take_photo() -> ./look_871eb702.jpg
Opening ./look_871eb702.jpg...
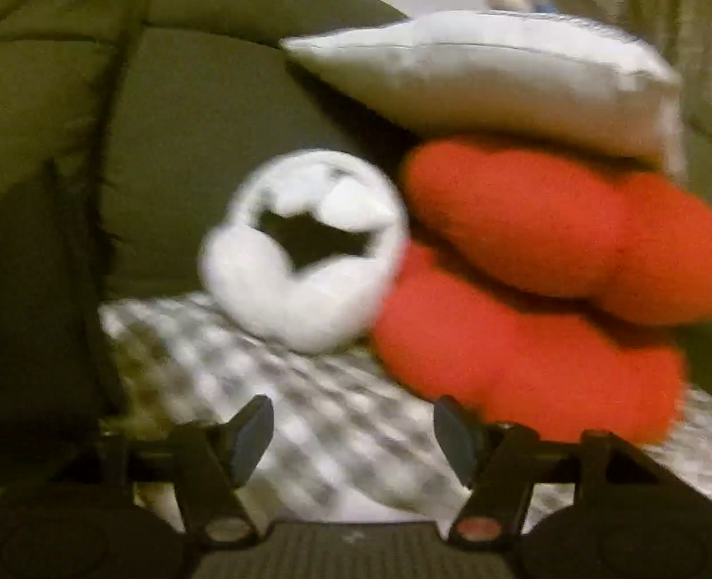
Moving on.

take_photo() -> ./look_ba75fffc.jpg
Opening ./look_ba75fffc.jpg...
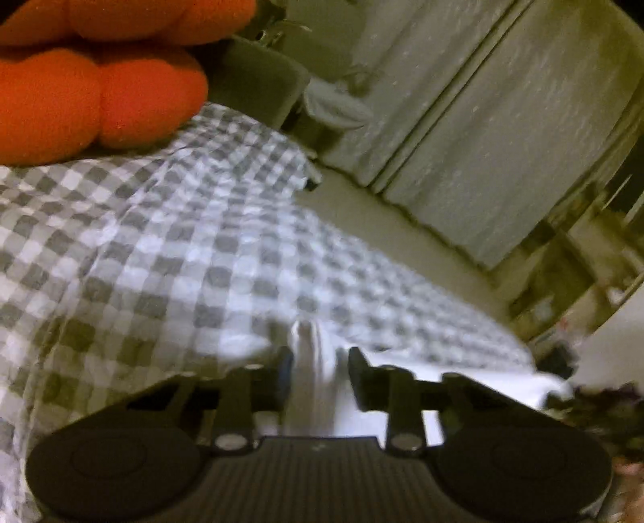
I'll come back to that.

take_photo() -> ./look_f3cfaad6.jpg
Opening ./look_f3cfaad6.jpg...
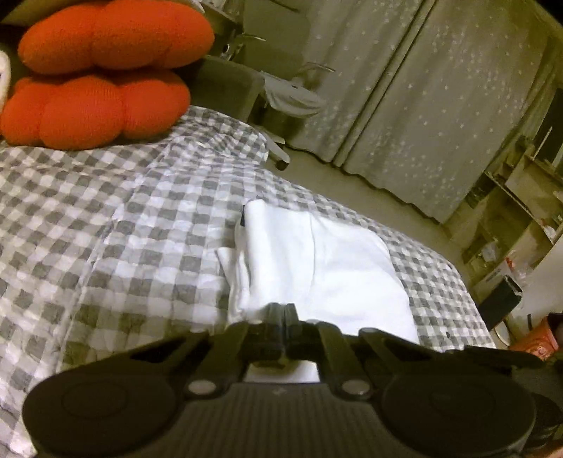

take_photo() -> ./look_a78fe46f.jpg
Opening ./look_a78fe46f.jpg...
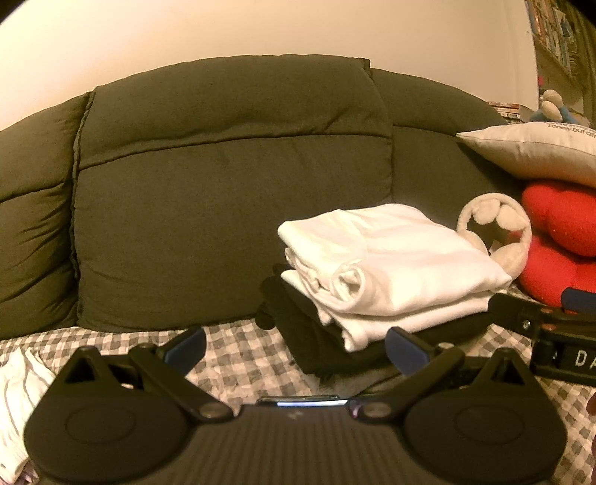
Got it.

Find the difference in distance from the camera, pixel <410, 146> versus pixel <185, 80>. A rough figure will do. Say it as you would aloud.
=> ten centimetres
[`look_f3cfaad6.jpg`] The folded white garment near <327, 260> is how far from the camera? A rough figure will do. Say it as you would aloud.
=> twenty-one centimetres
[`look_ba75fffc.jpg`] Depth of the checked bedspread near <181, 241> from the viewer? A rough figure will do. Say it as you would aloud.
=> eighteen centimetres
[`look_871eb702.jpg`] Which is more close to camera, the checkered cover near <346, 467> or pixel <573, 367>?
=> the checkered cover near <346, 467>
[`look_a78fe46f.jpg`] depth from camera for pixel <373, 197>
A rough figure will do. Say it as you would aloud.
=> forty-three centimetres
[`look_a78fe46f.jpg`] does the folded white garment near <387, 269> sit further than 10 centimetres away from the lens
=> yes
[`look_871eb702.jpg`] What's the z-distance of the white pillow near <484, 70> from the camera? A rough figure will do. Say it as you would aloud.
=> twenty-eight centimetres
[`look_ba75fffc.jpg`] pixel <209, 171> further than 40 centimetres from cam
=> no
